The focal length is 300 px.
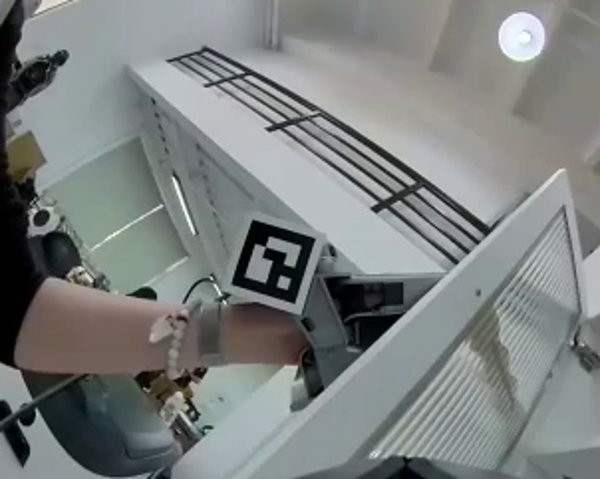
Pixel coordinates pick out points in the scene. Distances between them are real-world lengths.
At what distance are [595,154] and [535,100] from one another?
3.481 ft

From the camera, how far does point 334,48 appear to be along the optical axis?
182.03 inches

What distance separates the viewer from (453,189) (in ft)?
9.343

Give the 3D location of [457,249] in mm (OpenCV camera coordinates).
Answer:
(1267, 39, 2242)

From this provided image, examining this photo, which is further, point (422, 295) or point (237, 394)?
point (237, 394)

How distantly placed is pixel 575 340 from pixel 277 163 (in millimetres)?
2469

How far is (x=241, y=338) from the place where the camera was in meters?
0.258

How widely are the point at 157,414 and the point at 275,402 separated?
58.0 cm

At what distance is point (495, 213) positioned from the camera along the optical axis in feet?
8.792

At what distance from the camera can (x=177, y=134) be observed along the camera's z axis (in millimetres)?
4041

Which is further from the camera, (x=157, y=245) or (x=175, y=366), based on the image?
(x=157, y=245)

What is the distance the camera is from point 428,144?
335.3cm

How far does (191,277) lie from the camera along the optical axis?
600.2cm

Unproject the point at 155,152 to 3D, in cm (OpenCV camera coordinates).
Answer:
(-221.3, -135.0, 483.5)

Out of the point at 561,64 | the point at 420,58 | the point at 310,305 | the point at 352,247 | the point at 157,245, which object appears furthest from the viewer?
the point at 157,245

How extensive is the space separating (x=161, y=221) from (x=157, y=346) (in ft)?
19.628

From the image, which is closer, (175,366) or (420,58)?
(175,366)

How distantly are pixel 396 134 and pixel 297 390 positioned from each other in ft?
11.939

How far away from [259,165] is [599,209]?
362.0 centimetres

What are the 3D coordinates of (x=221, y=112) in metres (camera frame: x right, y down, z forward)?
(-0.828, -1.281, 3.224)

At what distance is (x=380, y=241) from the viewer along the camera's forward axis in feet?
6.582

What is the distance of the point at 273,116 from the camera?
3.478 meters

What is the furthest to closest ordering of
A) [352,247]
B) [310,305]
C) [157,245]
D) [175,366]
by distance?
1. [157,245]
2. [352,247]
3. [175,366]
4. [310,305]
